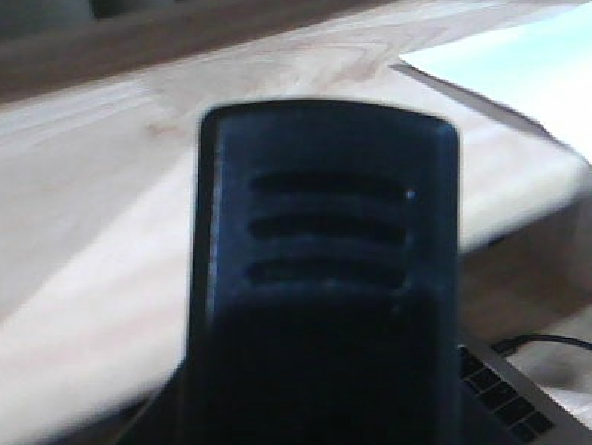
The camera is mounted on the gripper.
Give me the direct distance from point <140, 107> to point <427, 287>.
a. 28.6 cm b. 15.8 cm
a
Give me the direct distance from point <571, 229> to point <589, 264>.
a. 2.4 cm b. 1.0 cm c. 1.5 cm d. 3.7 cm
d
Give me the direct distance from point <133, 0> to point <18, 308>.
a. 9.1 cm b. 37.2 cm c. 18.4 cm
b
